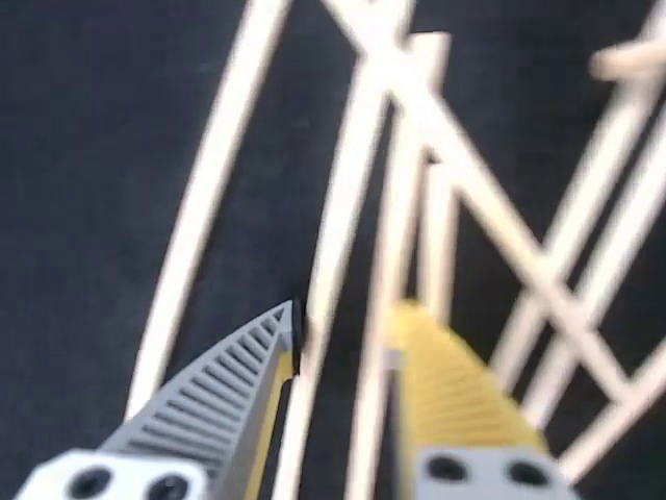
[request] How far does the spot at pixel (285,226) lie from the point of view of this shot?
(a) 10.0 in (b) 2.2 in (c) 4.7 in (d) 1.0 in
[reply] (c) 4.7 in
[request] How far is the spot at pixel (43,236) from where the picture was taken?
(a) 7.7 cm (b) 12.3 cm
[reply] (b) 12.3 cm
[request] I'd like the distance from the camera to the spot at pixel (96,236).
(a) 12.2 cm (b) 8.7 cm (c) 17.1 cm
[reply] (a) 12.2 cm
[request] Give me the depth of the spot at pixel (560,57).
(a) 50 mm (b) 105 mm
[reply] (b) 105 mm
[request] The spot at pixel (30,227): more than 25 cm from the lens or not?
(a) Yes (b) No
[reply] (b) No
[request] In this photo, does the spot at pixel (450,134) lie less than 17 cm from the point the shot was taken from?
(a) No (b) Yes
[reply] (b) Yes
